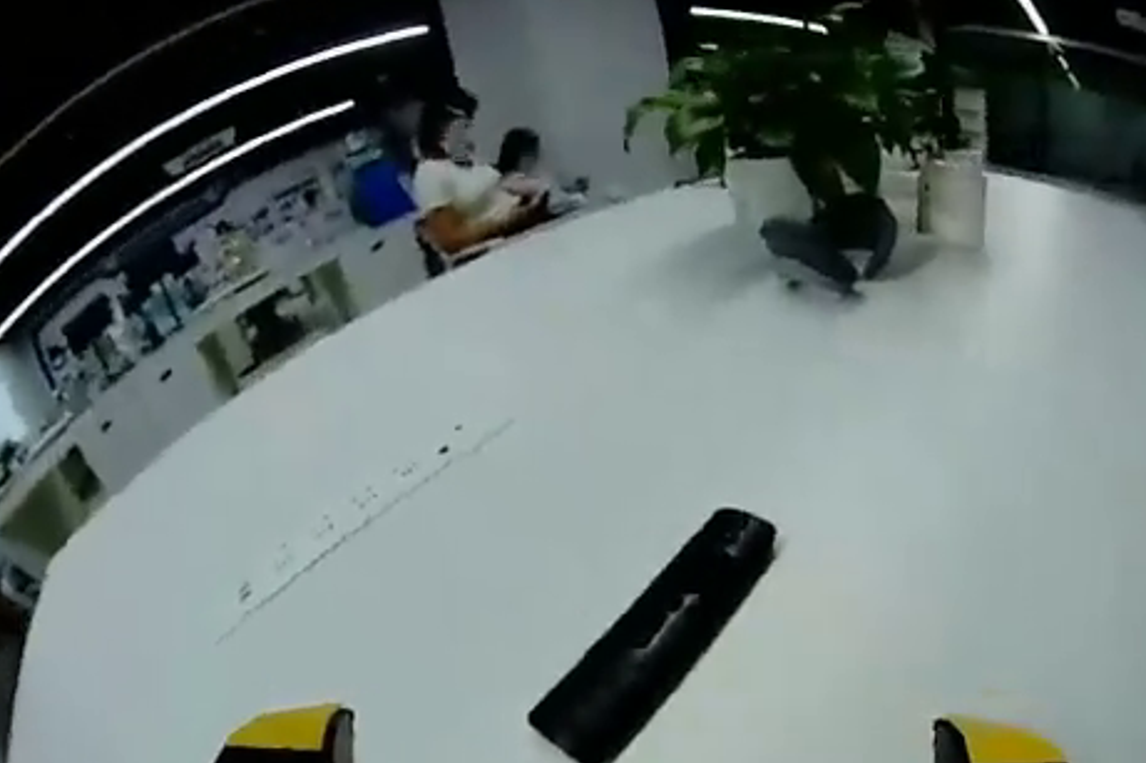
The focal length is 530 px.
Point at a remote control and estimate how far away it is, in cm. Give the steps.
Position in the image: (657, 637)
Edges: (632, 607), (694, 665)
Apparent span = √((694 − 632)² + (665 − 607)²) = 85 px
Physical span ≈ 3.9 cm
Distance from the camera = focal length × physical span ÷ apparent span = 530 × 3.9 ÷ 85 = 24.3 cm
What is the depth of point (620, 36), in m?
2.269
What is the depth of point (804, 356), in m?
0.417
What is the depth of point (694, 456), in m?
0.339
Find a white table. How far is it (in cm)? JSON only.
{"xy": [1022, 438], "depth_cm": 29.1}
